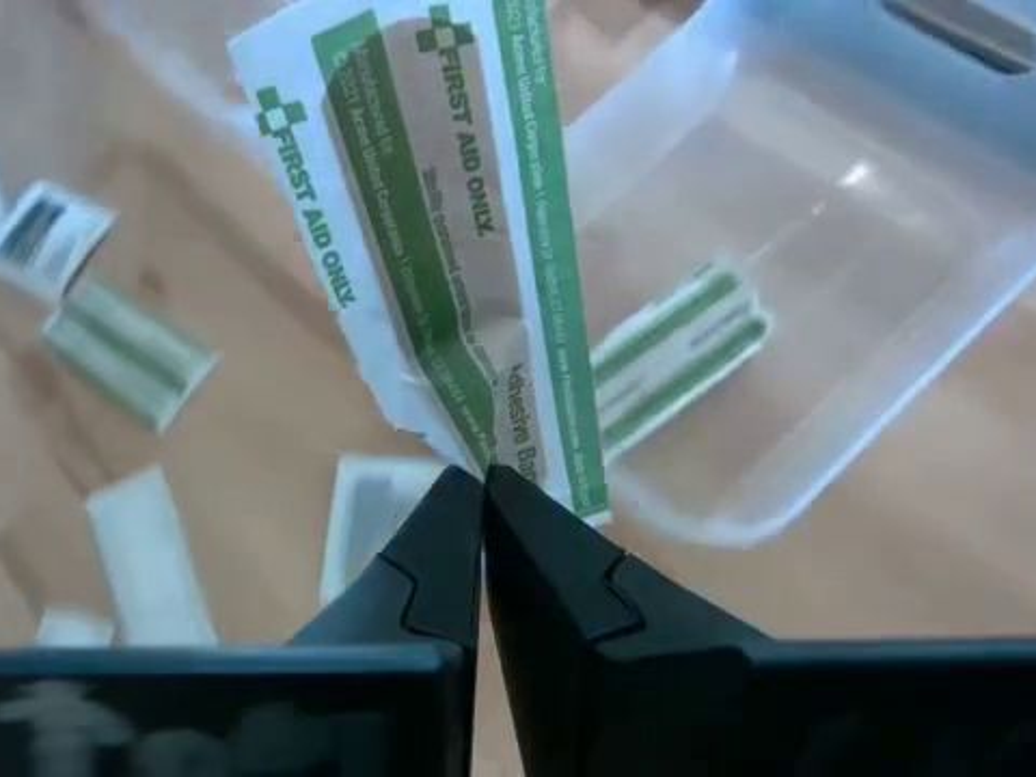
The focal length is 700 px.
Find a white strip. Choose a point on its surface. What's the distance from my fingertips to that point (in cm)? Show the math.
Where the fingertips would meet: at (495, 503), depth: about 10.9 cm
White strip: at (141, 538), depth: about 28.7 cm
Forward = object depth - fingertip depth = 28.7 - 10.9 = 17.8 cm
Right of the fingertips: about -12.8 cm
Down from the fingertips: about 4.5 cm
Distance = sqrt(forward^2 + right^2 + down^2) = sqrt(17.8^2 + (-12.8)^2 + 4.5^2) = 22.4 cm
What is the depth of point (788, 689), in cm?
3.6
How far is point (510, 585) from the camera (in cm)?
8.7
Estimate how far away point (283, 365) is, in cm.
30.1
